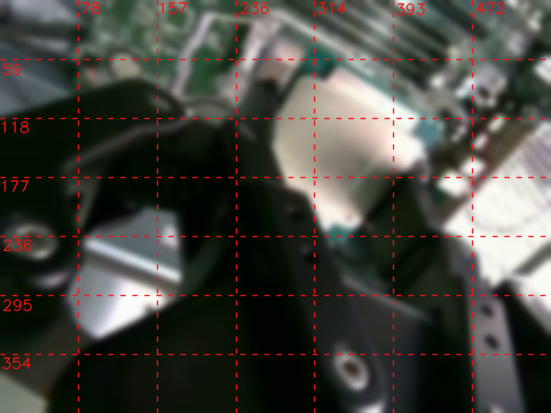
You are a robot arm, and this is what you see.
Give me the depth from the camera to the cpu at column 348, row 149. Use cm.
Depth: 14.3 centimetres.
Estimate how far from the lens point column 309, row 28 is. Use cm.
I'd say 33.3 centimetres.
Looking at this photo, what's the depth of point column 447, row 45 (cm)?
Close to 33.1 centimetres.
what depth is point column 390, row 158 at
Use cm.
Point column 390, row 158 sits about 14.5 centimetres away.
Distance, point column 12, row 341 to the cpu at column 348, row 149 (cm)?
I get 10.5 centimetres.
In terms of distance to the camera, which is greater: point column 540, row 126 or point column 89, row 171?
It would be point column 540, row 126.
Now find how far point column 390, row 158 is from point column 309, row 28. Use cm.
They're about 21.8 centimetres apart.
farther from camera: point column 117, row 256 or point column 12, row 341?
Point column 117, row 256 is further.
